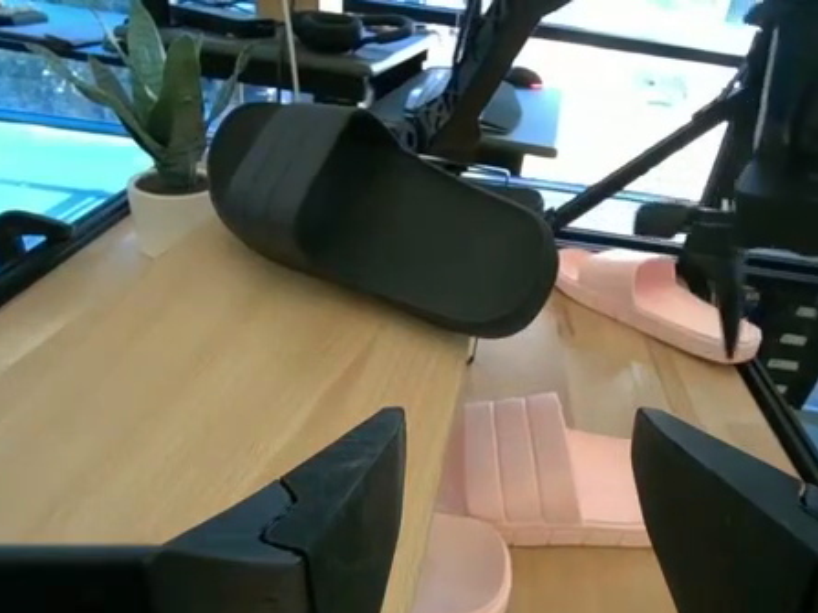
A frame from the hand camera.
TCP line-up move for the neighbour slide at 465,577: Left 8 millimeters; down 197 millimeters.
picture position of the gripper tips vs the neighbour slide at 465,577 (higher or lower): Higher.
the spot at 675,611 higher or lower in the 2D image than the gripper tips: Lower.
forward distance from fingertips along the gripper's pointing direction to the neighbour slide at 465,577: 184 millimeters.
